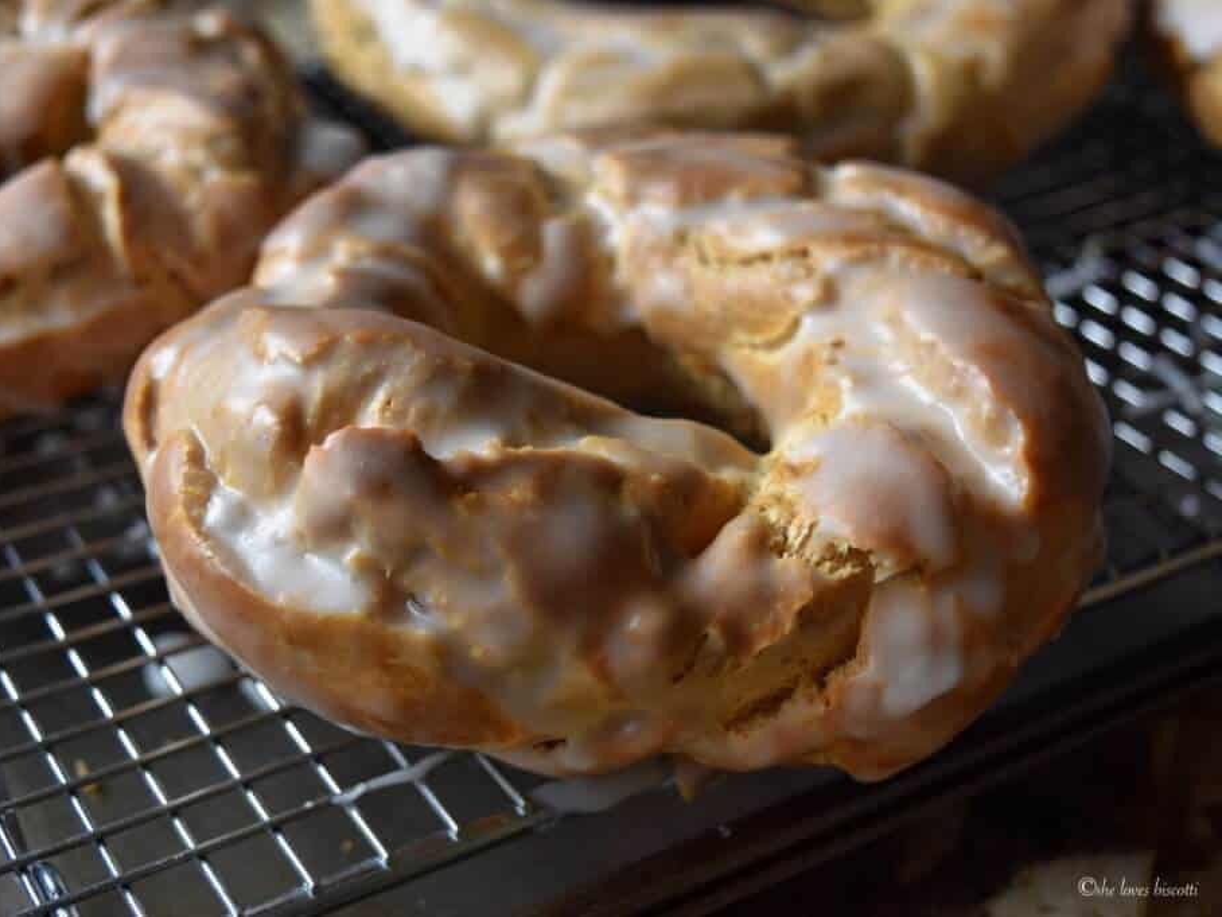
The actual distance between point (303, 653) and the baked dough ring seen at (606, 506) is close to 4.4 centimetres.
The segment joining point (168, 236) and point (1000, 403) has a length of 15.6 centimetres.
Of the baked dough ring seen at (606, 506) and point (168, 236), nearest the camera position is the baked dough ring seen at (606, 506).
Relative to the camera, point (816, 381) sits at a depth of 33.2 centimetres.
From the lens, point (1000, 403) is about 31.4 centimetres away.
